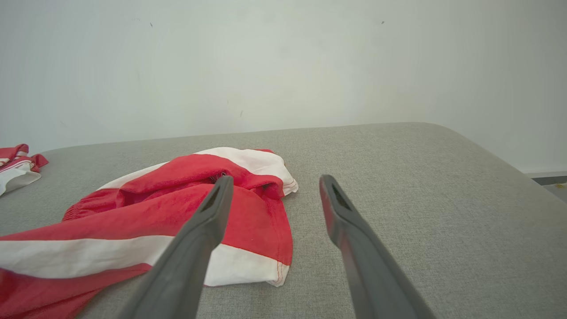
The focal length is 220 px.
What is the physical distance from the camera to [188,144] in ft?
1.481

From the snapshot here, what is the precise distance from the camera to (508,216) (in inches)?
9.25

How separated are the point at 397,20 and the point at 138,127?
30.86 inches

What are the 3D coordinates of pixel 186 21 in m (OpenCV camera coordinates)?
(-0.244, -0.387, 0.530)

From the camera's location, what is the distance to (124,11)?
52.0cm

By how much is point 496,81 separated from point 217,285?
0.832 meters

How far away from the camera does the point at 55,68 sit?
1.921ft

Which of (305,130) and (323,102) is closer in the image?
(305,130)

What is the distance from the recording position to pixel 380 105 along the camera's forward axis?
621 millimetres

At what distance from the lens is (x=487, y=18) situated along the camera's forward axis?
0.503m

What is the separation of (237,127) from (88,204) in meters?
0.468

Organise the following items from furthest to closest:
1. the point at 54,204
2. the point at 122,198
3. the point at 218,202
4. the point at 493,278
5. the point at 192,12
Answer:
the point at 192,12 > the point at 54,204 > the point at 122,198 > the point at 493,278 > the point at 218,202

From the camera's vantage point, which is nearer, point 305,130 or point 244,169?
point 244,169

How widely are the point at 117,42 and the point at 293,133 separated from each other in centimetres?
53.7

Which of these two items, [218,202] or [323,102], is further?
[323,102]

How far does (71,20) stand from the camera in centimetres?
52.7

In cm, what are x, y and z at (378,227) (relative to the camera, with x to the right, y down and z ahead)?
(10.3, 5.5, 23.4)

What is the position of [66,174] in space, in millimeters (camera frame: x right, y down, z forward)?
(-394, -3, 377)

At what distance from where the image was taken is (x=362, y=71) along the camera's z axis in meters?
0.577

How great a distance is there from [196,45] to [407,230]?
62.9 cm

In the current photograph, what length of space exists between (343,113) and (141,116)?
61.0 centimetres

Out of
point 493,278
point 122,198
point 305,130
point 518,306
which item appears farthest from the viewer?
point 305,130

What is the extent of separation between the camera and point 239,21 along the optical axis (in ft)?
1.733
